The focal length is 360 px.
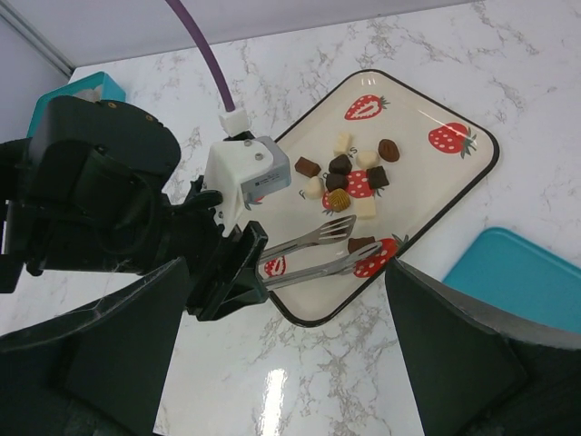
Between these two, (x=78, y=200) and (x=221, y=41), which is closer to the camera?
(x=78, y=200)

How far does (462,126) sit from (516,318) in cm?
45.7

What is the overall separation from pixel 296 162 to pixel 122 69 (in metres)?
0.560

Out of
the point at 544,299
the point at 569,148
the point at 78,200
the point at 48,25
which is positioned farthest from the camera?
the point at 48,25

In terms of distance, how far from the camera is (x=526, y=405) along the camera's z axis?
0.206 feet

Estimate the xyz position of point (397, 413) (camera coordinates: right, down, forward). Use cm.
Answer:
(11.5, 20.6, 37.3)

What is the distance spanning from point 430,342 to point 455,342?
1.6 cm

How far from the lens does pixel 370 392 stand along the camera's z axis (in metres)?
0.388

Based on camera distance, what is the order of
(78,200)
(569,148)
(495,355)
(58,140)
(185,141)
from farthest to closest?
(185,141) → (569,148) → (78,200) → (58,140) → (495,355)

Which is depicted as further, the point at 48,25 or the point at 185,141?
the point at 48,25

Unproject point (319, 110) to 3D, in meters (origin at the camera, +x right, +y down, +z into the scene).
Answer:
(0.048, -0.173, 0.565)

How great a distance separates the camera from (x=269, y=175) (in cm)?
25.4

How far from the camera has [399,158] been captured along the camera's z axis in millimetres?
495

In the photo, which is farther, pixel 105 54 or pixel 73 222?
pixel 105 54

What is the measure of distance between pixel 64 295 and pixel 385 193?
540mm

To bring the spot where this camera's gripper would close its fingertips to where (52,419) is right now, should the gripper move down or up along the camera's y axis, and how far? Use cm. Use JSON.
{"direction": "down", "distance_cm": 1.8}

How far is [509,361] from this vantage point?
0.066m

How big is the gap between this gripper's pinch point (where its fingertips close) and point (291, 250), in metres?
0.320

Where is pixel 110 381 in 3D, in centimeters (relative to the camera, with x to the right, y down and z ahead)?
(-4.4, 4.0, 8.7)

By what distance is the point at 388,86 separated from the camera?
550 millimetres

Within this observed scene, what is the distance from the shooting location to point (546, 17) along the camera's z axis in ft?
1.717

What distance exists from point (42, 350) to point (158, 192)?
151mm

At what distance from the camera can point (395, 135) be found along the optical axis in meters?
0.512

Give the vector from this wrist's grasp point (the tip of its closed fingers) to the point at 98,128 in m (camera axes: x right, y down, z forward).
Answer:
(-0.098, -0.068, 0.035)

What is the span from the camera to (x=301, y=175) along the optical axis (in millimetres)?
534

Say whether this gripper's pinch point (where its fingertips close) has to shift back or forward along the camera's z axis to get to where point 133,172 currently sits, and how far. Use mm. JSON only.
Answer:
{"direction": "forward", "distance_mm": 36}

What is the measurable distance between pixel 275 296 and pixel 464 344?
38.3 cm
